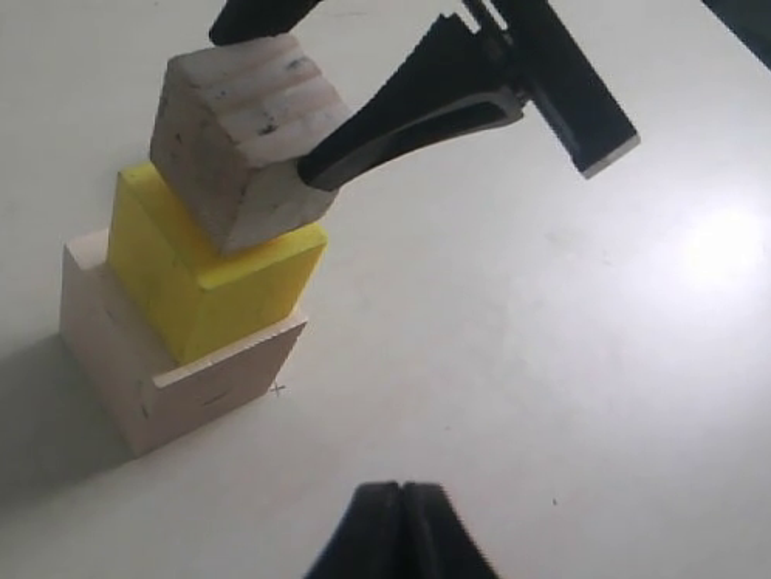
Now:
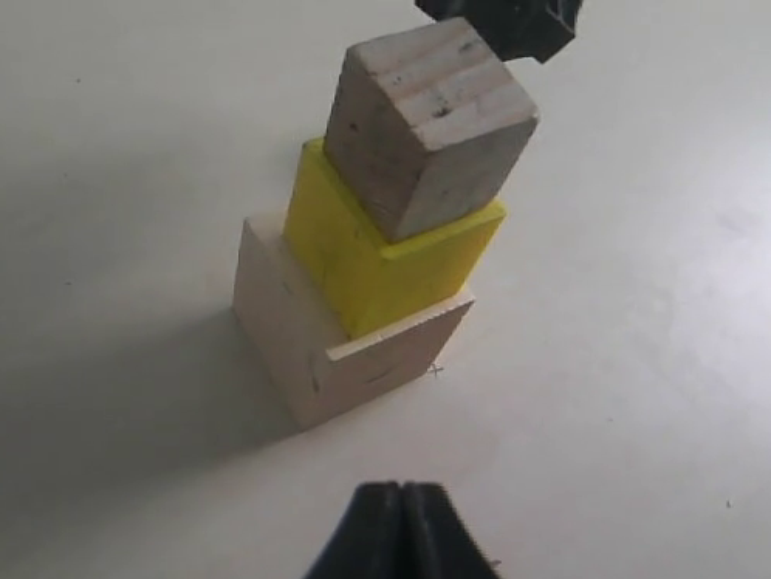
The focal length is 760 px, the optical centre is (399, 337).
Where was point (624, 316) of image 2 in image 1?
[460, 329]
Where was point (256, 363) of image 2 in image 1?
[86, 389]
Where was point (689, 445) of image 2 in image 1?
[519, 448]
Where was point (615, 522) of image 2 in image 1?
hidden
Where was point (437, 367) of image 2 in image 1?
[278, 386]
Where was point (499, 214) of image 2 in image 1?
[321, 241]
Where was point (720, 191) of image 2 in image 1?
[548, 209]
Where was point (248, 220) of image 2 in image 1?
[68, 245]
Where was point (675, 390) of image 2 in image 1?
[507, 398]
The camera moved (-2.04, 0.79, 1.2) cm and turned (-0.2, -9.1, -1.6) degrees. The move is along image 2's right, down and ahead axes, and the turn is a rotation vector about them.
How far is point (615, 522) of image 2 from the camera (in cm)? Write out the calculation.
Match in image 1: hidden, so can't triangulate
Depth by eye ≈ 39.8 cm
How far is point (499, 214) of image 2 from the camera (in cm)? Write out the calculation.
Match in image 1: (321, 241)
Lens distortion: small
Corrected for the turn = (321, 241) rotated by (0.2, 9.1, 1.6) degrees = (445, 238)
Shift in x = 445 − 499 = -54 px
Pixels from centre = 445 − 399 = 46 px
Depth = (focal length × move right − pixels from centre × move ahead) / shift = (760 × (-2.04) − 46 × 1.2) / (-54) = (-1550.4 − 55.2) / (-54) = -1605.6 / (-54) = 29.7 cm
